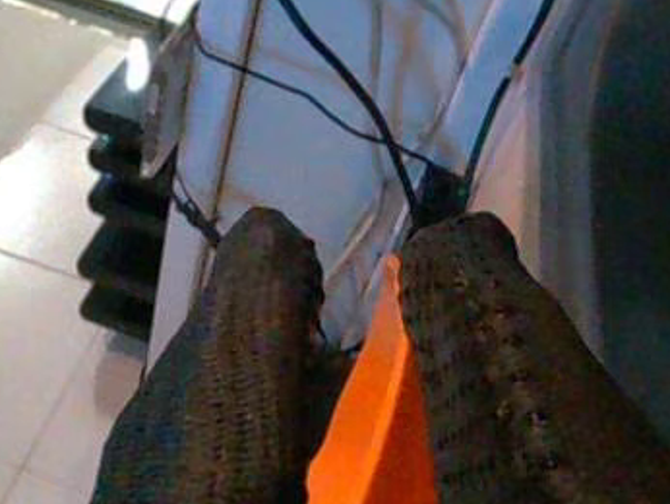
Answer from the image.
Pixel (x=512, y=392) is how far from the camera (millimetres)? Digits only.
69
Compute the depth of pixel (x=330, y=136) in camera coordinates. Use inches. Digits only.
25.2
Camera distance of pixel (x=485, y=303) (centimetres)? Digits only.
8.0
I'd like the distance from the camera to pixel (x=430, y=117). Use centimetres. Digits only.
61.9
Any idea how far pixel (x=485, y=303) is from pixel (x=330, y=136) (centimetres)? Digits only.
56.9
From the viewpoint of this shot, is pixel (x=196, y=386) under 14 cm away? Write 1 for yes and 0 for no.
1
